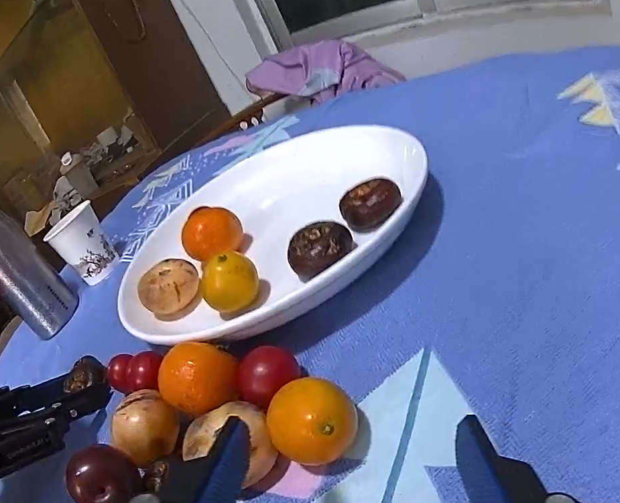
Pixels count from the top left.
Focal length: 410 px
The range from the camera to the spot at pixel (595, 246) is 193 mm.
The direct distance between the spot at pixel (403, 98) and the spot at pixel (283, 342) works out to 365 mm.
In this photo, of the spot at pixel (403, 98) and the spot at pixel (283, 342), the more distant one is the spot at pixel (403, 98).
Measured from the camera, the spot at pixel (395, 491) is 140 mm away.
